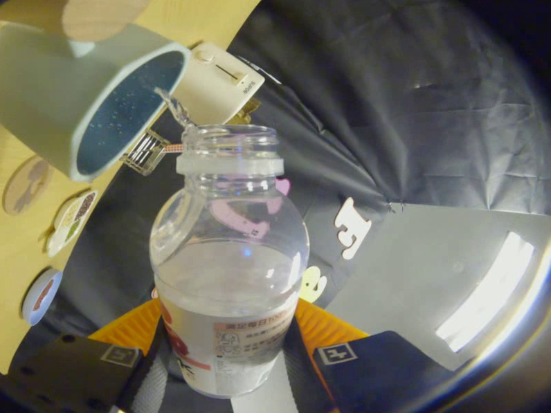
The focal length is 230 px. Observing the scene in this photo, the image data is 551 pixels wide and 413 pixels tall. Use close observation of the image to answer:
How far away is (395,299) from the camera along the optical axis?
1.366 m

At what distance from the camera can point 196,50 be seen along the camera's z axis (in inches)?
11.87

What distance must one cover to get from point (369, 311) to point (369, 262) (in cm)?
43.0

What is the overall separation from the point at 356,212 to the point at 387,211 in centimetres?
35.0

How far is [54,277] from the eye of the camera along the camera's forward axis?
0.282 metres

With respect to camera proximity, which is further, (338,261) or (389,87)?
(338,261)

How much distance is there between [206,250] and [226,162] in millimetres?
36

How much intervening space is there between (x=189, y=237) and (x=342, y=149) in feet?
3.688

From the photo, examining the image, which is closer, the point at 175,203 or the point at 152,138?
the point at 175,203

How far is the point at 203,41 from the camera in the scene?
32.2 centimetres

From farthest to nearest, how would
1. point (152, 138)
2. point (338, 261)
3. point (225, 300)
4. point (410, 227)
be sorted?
1. point (410, 227)
2. point (338, 261)
3. point (152, 138)
4. point (225, 300)

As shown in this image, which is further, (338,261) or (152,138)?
(338,261)

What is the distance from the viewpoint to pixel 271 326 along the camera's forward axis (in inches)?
3.25

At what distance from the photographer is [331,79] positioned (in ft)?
2.321

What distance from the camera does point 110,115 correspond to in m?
0.070

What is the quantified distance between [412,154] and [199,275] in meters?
1.134

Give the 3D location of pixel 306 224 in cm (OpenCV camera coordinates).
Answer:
(14.5, 9.3, 102.6)

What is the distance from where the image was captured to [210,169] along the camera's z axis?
0.078 meters

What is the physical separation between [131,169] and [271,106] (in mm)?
611

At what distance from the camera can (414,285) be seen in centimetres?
137.6

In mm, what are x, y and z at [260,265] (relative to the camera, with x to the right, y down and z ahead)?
(-5, 24, 78)

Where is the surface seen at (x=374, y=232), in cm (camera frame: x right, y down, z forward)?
(64.3, 19.0, 135.3)

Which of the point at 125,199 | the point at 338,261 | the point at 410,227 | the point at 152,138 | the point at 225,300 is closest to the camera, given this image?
the point at 225,300
